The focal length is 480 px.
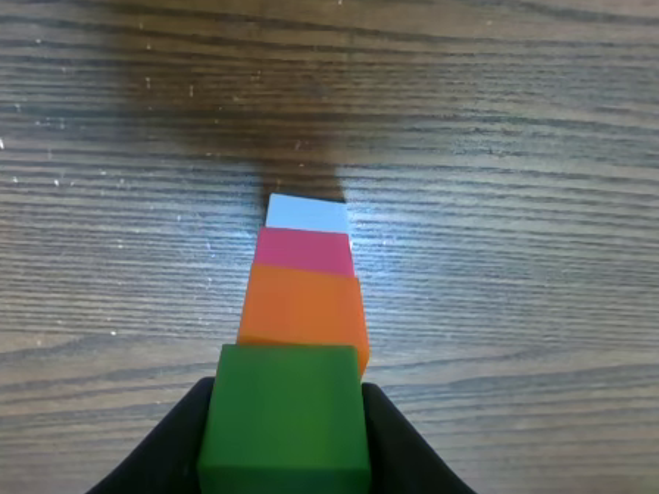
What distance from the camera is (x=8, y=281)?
6.68 inches

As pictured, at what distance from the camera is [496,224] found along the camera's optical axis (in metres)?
0.17

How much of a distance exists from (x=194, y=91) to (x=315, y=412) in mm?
103

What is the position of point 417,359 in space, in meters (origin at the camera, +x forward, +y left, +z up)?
(0.197, -0.035, -0.045)

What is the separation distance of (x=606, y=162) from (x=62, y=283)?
0.19 m

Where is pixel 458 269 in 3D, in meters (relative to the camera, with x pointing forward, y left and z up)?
(0.177, -0.045, -0.008)

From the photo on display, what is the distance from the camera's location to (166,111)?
0.14m

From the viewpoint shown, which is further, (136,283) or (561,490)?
(561,490)

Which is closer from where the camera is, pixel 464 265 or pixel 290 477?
pixel 290 477

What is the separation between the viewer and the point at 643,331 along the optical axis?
19.5cm

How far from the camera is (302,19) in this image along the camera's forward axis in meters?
0.13

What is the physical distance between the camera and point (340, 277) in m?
0.11

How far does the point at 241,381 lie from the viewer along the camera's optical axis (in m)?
0.08

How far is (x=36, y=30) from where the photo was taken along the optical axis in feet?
0.43

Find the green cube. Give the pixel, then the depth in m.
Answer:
(286, 406), 0.080 m

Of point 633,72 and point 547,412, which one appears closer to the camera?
point 633,72

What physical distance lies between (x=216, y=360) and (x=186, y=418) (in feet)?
0.41

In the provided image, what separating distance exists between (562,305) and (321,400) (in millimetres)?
137
